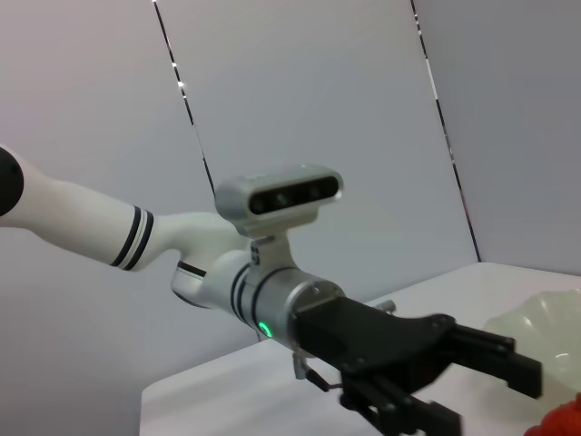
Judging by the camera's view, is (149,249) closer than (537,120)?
Yes

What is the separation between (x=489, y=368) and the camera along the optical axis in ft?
1.095

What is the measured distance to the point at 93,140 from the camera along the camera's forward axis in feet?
2.729

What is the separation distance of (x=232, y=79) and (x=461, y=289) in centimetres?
48.4

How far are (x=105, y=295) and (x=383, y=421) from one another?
2.073 ft

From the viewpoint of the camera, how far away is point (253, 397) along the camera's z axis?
65.7 centimetres

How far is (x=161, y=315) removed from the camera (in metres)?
0.854

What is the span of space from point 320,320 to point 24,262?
58.6 centimetres

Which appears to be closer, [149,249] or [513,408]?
[513,408]

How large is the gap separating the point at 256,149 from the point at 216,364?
0.340m

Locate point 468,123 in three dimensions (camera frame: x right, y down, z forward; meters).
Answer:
(0.275, -0.154, 0.886)

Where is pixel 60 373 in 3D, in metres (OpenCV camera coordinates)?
(-0.346, 0.226, 0.813)

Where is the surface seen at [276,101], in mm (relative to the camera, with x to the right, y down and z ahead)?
(-33, -192, 892)

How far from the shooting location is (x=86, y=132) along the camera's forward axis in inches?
32.66

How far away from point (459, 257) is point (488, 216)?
9.5cm

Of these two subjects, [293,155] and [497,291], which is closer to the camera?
[497,291]

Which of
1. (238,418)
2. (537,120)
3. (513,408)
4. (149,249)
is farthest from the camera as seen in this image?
(537,120)

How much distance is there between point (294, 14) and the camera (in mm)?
894

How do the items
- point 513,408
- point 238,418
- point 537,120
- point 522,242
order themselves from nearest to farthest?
point 513,408
point 238,418
point 537,120
point 522,242

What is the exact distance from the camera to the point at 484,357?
0.335 m

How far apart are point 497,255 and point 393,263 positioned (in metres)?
0.169

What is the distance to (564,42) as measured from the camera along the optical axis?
0.667 m

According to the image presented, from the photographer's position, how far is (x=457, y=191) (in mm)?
959
